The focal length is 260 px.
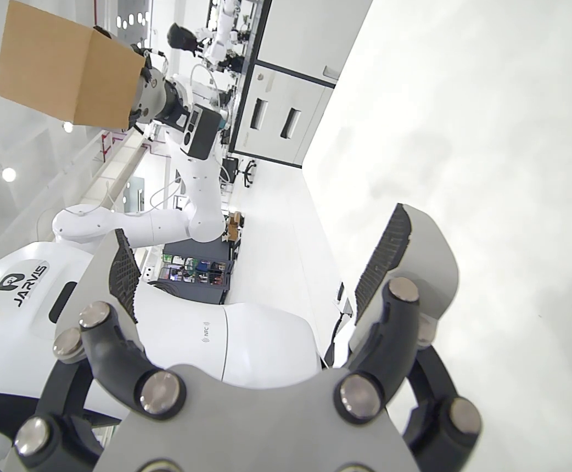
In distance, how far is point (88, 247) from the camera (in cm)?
53.2

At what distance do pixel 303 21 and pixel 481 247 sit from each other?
0.84 meters

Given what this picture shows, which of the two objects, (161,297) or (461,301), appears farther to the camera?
(161,297)

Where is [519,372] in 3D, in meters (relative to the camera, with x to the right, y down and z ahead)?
(0.206, 0.122, 0.239)

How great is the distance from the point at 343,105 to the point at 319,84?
342mm

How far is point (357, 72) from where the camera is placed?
574 mm

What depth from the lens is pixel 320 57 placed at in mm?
829

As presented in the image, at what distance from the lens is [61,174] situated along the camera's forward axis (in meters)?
5.12

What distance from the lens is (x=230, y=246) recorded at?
4.89 metres

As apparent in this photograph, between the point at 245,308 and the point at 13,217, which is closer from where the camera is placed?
the point at 245,308

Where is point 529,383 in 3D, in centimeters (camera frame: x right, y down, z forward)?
(20.9, 12.7, 23.0)

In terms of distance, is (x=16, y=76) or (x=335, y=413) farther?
(x=16, y=76)

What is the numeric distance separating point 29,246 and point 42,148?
20.604 ft

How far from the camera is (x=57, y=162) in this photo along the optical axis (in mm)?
5019

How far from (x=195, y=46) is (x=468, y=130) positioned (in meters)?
2.41

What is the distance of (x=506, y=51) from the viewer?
277mm

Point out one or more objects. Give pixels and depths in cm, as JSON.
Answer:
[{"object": "carton", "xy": [62, 72], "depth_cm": 19.0}]

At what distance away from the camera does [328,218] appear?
24.22 inches
